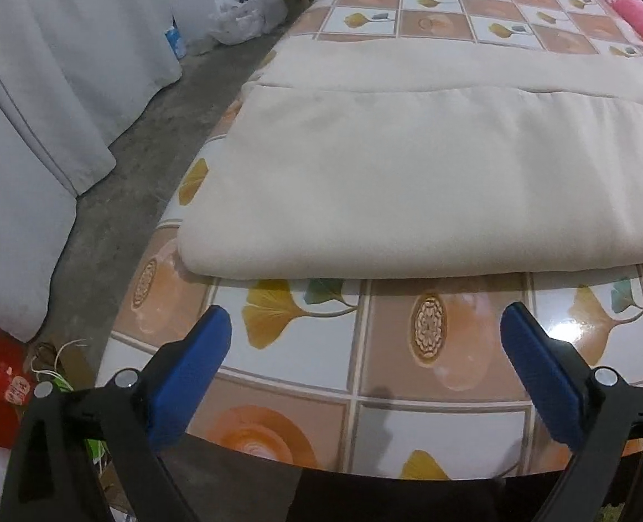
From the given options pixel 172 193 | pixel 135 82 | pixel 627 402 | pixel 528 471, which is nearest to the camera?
pixel 627 402

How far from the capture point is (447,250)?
0.18m

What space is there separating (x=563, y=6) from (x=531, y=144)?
49.4 cm

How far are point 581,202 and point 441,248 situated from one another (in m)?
0.10

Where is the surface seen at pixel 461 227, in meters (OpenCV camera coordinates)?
(0.076, -0.017, 0.176)

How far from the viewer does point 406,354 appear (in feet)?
0.60

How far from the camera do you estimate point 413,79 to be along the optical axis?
247 millimetres

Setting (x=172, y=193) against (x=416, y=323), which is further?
(x=172, y=193)

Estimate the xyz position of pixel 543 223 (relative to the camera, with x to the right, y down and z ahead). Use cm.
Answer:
(12.4, -1.8, 16.2)

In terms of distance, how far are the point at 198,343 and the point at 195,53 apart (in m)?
1.79

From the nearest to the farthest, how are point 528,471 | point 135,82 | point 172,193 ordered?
point 528,471 → point 172,193 → point 135,82

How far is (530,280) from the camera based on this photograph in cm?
18.4

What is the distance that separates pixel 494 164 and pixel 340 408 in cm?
17.1

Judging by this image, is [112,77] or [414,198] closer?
[414,198]

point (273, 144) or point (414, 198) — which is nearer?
point (414, 198)

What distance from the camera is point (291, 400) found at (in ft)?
0.60

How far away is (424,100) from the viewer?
22.4 cm

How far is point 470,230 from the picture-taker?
17.4cm

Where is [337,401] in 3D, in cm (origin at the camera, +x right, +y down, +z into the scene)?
(0.7, 7.8, 17.8)

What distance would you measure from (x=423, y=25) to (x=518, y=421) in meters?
0.45

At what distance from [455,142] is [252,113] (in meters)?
0.16

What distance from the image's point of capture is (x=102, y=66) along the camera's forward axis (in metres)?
0.96

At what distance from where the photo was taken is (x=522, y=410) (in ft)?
0.50
